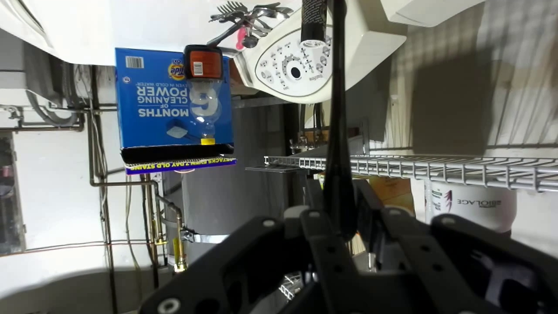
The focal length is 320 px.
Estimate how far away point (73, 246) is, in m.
1.741
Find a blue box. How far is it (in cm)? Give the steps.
Position in the image: (161, 129)
Edges: (170, 52), (178, 169)
Span in pixels = sqrt((178 - 170)^2 + (169 - 52)^2) = 117 px
Physical span ≈ 29.4 cm
Depth = focal length * physical span / span in pixels = 320 * 29.4 / 117 = 80.4 cm
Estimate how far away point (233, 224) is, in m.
1.164
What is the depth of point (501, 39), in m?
0.630
